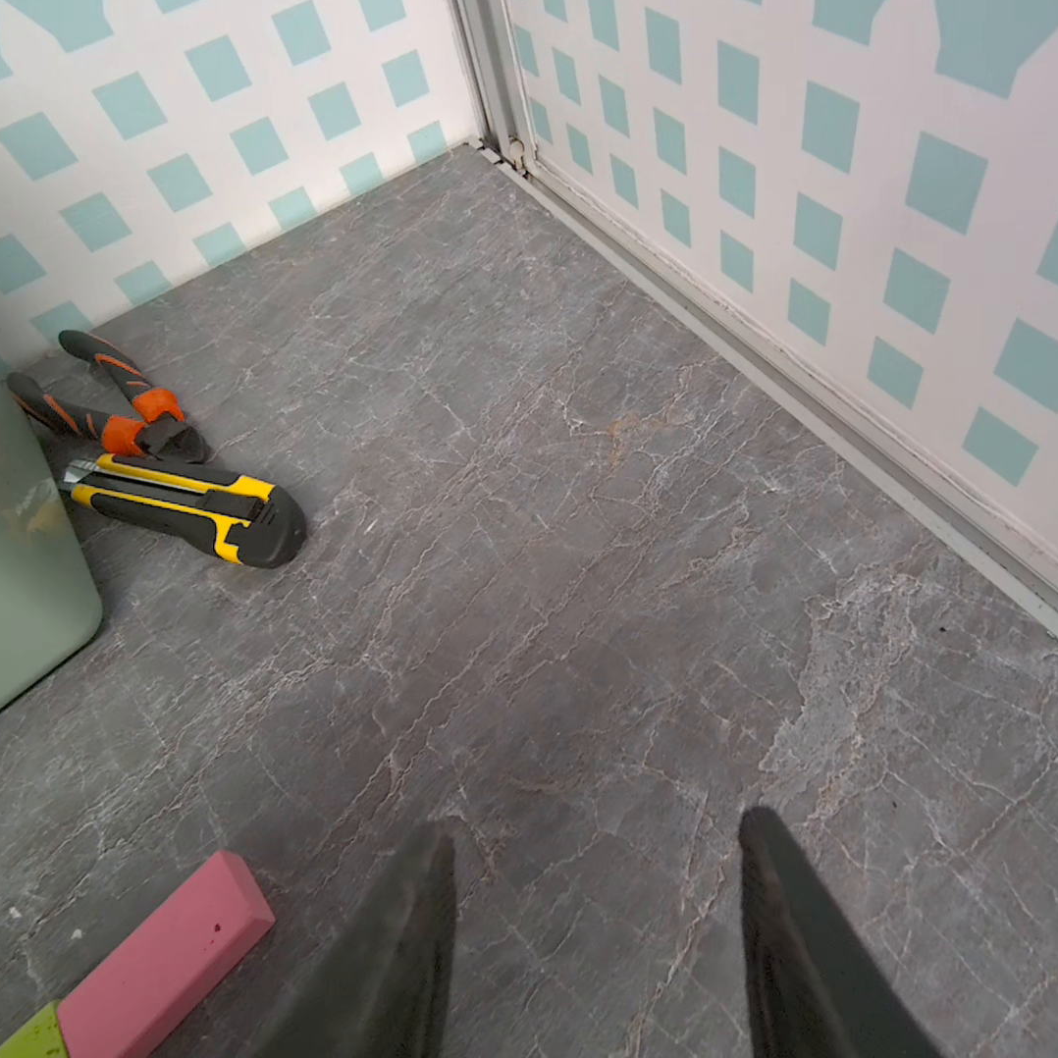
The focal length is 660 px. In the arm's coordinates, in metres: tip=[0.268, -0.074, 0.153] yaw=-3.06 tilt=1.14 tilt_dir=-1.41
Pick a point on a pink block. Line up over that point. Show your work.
Pink block: at (185, 947)
Going straight down, the gripper lands at: (670, 972)
Offset right in the image ≈ -0.157 m
Offset up in the image ≈ 0.006 m
Image right, in the arm's axes = (cos(yaw), sin(yaw)) = (cos(-3.06), sin(-3.06)) = (-0.997, -0.082)
Image up, in the arm's axes = (-sin(yaw), cos(yaw)) = (0.082, -0.997)
Move = offset right × image right + offset up × image up = -0.157 × (-0.997, -0.082) + 0.006 × (0.082, -0.997) = (0.157, 0.007) m
New position = tip + move = (0.268, -0.074) + (0.157, 0.007) = (0.425, -0.067) m
Length of the move = √(0.157² + 0.007²) = 0.157 m
Already lined up (within 0.02 m)? 0.157 ≥ 0.02, so no
